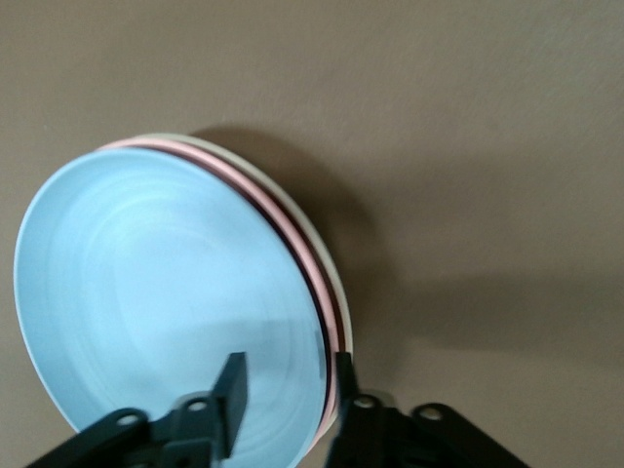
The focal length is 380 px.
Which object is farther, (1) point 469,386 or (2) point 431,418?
(1) point 469,386

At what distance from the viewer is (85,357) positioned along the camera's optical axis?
0.233 metres

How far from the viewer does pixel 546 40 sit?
5.29 inches

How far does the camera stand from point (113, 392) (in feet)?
0.765

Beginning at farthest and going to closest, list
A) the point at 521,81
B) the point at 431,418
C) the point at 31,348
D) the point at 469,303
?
1. the point at 31,348
2. the point at 469,303
3. the point at 521,81
4. the point at 431,418

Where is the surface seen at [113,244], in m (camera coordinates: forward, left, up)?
(0.213, 0.114, -0.005)

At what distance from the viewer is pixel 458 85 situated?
149 mm

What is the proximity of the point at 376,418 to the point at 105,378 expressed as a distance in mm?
198

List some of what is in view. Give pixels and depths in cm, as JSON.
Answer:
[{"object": "cream-beige plate", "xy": [343, 298], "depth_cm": 17.2}]

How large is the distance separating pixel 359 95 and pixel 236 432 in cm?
14.5

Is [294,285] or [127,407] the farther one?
[127,407]

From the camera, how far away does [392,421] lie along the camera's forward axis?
0.371 ft

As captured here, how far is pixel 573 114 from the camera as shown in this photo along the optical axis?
0.137 meters

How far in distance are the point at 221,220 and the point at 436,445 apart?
13.0 cm

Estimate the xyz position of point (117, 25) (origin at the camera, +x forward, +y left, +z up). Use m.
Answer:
(0.205, 0.108, 0.115)

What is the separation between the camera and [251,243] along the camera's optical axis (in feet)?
0.591

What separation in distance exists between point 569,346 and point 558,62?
0.373 ft

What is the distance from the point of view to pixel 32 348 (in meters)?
0.225
